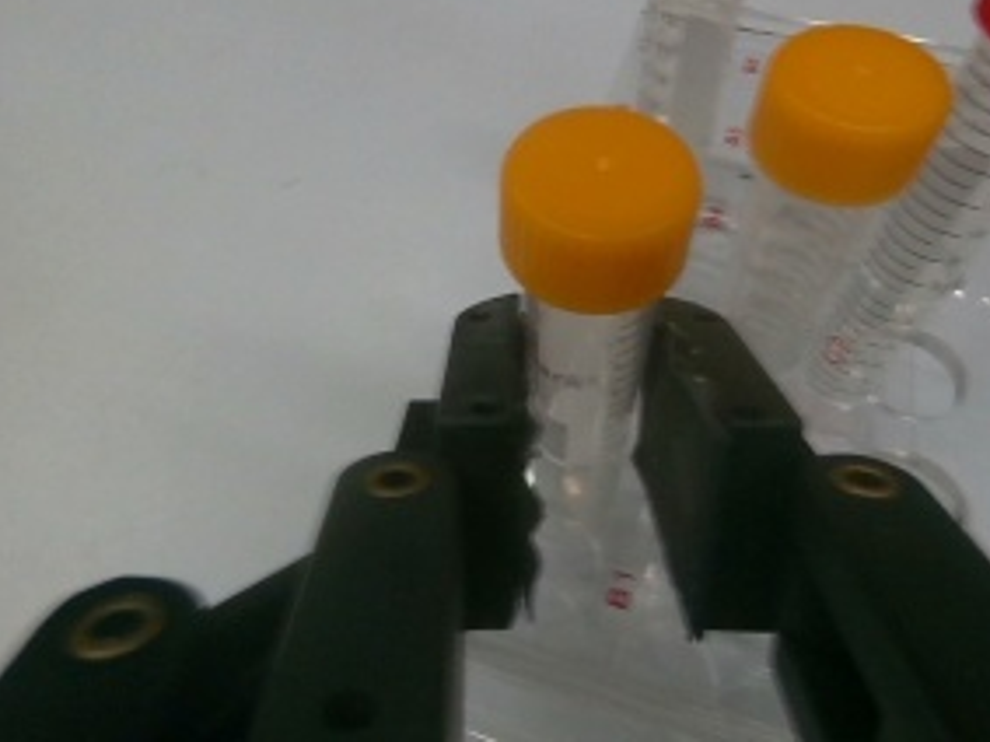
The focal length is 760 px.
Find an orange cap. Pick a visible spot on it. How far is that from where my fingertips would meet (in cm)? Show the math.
Where the fingertips would meet: at (569, 365), depth ≈ 11.2 cm
Orange cap: at (599, 176), depth ≈ 6.4 cm
Forward = object depth - fingertip depth = 6.4 - 11.2 = -4.8 cm
Right of the fingertips ≈ -0.1 cm
Down from the fingertips ≈ -1.9 cm
Total distance = sqrt(forward^2 + right^2 + down^2) = sqrt((-4.8)^2 + (-0.1)^2 + (-1.9)^2) = 5.2 cm
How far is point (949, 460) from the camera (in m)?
0.187
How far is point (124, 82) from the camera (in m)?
0.281
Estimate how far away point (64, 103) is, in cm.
27.4
